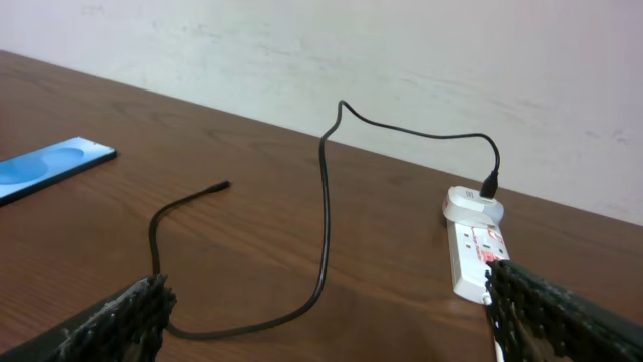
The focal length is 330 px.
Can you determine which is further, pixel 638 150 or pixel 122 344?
pixel 638 150

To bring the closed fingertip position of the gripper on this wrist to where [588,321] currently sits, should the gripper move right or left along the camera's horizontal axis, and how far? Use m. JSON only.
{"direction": "right", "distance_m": 0.052}

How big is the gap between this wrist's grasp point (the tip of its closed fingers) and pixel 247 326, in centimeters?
20.5

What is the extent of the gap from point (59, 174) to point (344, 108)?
43.8cm

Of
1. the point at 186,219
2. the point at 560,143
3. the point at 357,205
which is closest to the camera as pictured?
the point at 186,219

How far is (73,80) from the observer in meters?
0.67

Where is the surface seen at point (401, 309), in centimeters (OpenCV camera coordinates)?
(8.0, 12.6, 31.4)

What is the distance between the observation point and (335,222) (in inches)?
16.30

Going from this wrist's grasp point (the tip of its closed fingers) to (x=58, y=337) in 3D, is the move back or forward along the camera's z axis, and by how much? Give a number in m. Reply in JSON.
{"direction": "back", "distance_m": 0.032}

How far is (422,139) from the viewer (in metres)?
0.60

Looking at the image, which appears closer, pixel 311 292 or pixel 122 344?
pixel 122 344

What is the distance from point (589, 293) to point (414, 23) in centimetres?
44.0

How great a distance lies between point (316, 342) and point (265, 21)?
0.52 meters

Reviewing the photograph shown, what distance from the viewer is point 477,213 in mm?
400

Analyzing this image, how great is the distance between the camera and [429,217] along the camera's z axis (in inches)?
18.33

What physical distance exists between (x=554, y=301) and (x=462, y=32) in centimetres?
53.9

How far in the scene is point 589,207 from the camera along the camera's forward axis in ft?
1.89

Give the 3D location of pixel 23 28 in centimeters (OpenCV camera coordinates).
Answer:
(-65.1, -33.3, 71.6)

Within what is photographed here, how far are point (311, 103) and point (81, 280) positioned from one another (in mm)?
452

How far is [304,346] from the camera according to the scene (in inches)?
10.41

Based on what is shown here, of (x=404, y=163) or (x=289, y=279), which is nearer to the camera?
(x=289, y=279)

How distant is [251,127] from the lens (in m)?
0.63

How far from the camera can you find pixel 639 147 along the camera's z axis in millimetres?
518

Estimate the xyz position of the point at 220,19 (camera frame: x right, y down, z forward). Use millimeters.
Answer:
(-178, -291, 591)

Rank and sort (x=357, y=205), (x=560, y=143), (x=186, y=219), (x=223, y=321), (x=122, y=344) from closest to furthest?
1. (x=122, y=344)
2. (x=223, y=321)
3. (x=186, y=219)
4. (x=357, y=205)
5. (x=560, y=143)

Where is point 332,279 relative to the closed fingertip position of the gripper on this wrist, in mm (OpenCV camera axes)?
(14, 67, 237)
